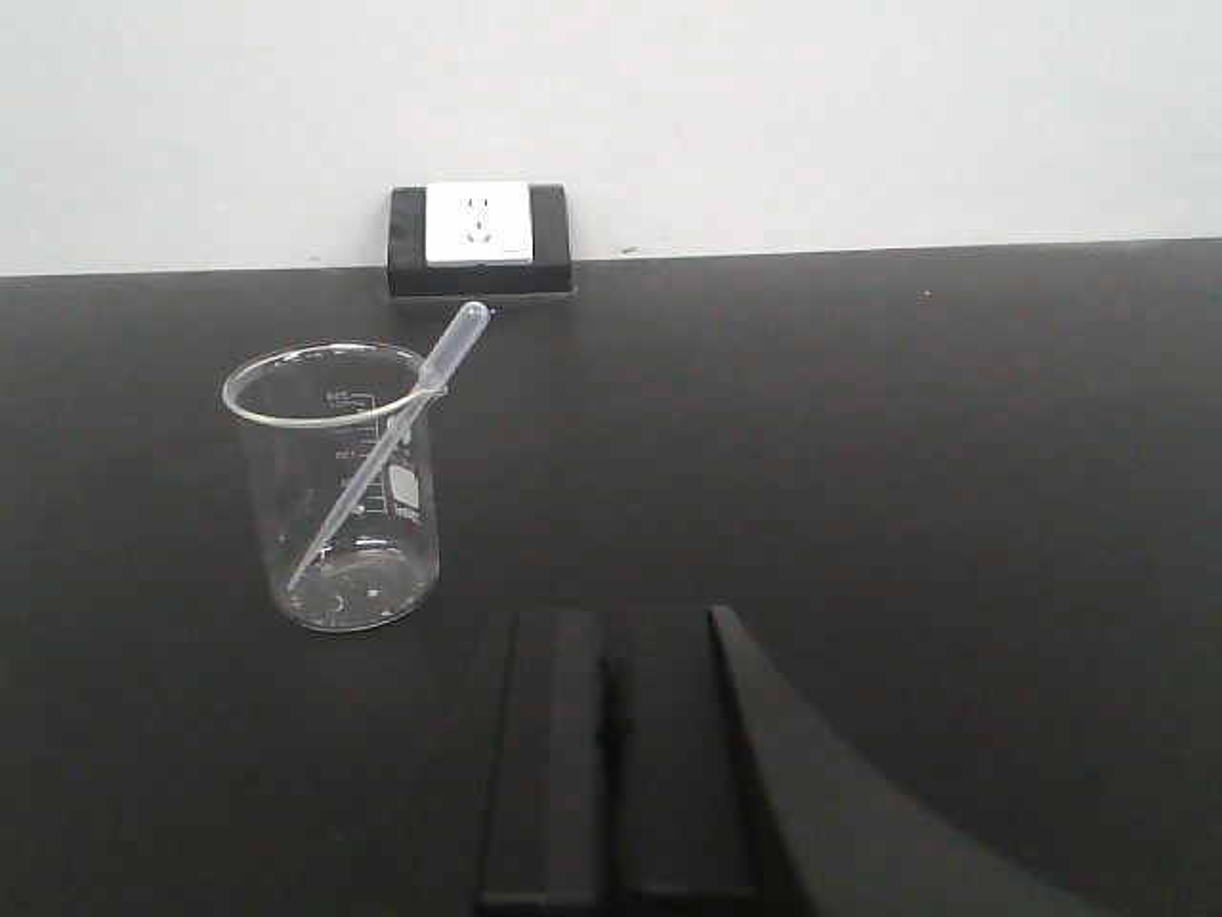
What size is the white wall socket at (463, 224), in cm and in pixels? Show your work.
Real size ≈ 8.6 cm
Opposite edges: (426, 224), (531, 224)
Apparent size = 531 - 426 = 105 px
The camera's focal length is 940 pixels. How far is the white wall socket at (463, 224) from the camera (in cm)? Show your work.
Depth = focal length × real size / apparent size = 940 × 8.6 / 105 = 77.0 cm
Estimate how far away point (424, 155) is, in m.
0.796
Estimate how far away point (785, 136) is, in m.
0.816
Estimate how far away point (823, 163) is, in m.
0.829
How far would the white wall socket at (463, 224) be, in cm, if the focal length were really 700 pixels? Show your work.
Depth = focal length × real size / apparent size = 700 × 8.6 / 105 = 57.3 cm
